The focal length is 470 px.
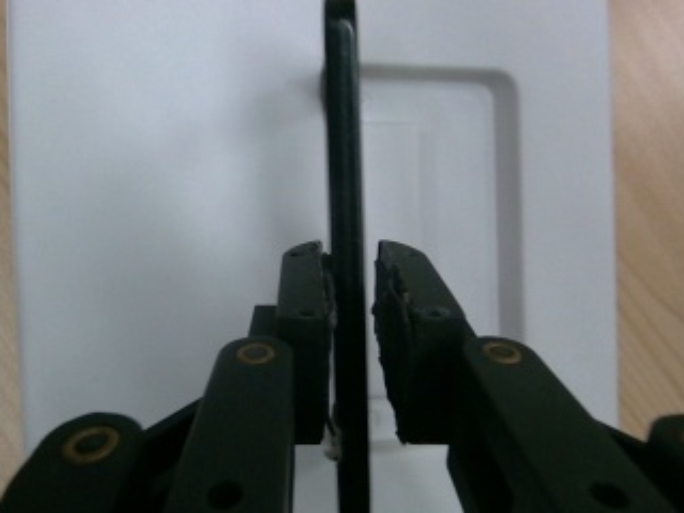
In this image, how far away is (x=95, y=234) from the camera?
0.319 ft

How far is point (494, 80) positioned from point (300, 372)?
11.0 centimetres

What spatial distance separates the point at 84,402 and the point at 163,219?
0.044 meters

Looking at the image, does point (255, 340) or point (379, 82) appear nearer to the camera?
point (255, 340)

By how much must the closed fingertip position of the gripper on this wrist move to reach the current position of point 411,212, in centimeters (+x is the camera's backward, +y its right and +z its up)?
(-2.5, 1.8, 1.9)

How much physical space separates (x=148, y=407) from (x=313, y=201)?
62 millimetres

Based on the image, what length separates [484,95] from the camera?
0.142 m

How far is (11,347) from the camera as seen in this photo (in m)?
0.136

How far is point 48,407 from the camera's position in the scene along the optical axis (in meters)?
0.096

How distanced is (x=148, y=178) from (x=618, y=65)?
0.175 metres

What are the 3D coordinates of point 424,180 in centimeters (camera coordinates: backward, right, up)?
(-14.1, 2.4, 2.3)

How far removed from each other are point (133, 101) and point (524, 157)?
11.0 centimetres

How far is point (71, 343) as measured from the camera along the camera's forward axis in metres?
0.097

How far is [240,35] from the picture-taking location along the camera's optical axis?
10.8 cm

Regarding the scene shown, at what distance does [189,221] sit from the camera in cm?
10.6

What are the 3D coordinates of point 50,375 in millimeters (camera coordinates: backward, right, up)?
(-95, -63, -25)

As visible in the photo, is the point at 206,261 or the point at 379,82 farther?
the point at 379,82

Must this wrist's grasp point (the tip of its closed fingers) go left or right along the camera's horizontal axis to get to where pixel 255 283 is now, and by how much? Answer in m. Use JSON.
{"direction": "left", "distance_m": 0.023}

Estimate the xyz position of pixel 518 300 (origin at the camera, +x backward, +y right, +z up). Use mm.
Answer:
(-148, 54, -14)

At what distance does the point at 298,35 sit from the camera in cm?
11.3

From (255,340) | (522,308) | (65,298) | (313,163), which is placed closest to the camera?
(255,340)

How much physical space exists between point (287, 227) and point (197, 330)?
33 millimetres

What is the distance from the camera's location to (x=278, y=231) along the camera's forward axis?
11.5cm

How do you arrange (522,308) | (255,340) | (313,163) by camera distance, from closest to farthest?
(255,340), (313,163), (522,308)

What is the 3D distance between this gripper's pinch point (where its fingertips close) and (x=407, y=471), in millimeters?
56

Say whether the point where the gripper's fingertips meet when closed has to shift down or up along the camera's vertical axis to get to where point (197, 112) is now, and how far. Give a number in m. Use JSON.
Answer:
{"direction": "up", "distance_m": 0.040}

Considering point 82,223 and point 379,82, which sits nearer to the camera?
point 82,223
